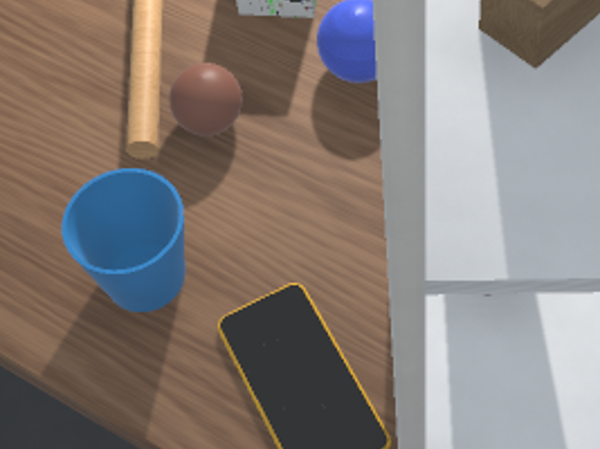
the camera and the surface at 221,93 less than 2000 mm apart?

yep

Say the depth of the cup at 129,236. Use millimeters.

904 mm

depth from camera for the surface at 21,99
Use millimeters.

998 mm

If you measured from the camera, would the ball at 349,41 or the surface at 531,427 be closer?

the surface at 531,427

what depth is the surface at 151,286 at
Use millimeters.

845 mm

